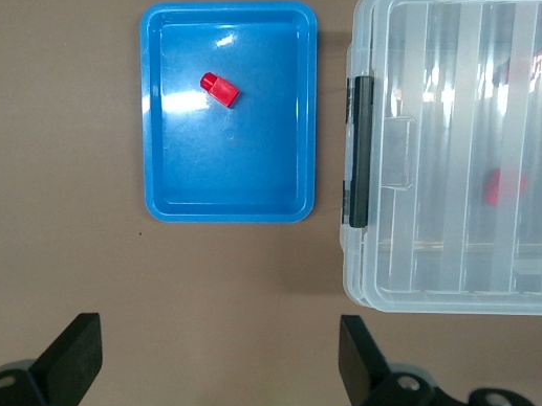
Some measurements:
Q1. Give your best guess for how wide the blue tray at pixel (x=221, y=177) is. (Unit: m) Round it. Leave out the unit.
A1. 0.27

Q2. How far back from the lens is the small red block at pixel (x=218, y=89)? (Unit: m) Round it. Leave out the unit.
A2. 0.61

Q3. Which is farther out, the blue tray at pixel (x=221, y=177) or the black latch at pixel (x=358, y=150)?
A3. blue tray

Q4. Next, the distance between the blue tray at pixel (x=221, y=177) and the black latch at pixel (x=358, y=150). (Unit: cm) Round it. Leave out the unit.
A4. 25

